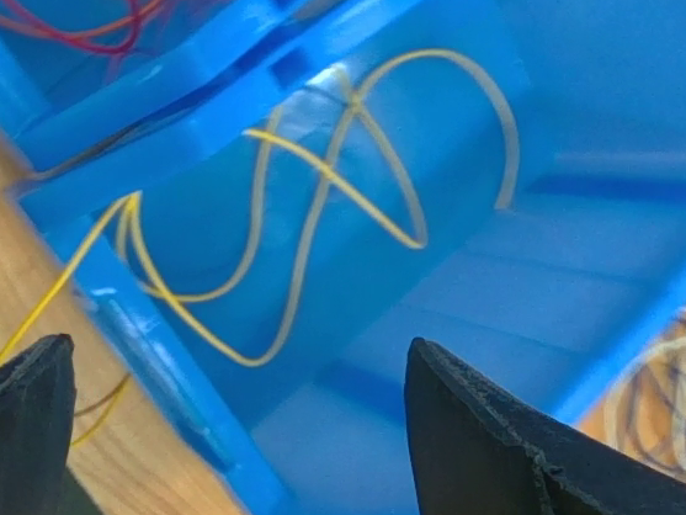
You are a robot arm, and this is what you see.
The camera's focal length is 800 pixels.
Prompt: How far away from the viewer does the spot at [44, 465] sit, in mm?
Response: The spot at [44, 465] sits about 122mm away.

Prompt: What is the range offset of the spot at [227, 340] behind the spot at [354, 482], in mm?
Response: 46mm behind.

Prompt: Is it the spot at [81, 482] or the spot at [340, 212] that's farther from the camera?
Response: The spot at [340, 212] sits farther back.

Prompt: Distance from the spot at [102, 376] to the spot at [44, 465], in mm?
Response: It's about 173mm.

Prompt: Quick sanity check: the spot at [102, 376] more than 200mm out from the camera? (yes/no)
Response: Yes

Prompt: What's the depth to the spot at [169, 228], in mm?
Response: About 298mm from the camera.

